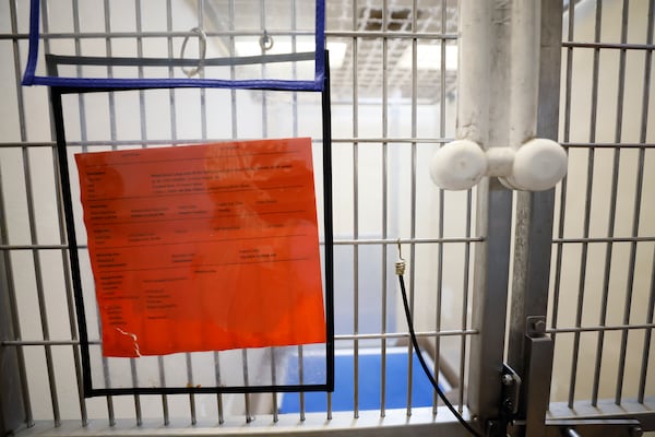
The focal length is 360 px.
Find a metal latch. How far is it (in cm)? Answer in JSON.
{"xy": [510, 390], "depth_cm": 34.6}
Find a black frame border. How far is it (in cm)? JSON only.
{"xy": [73, 237], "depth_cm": 33.2}
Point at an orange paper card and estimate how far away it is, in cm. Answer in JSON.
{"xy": [204, 247], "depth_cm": 33.0}
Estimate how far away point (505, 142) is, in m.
0.314
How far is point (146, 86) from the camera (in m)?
0.315
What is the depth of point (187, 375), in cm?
35.0
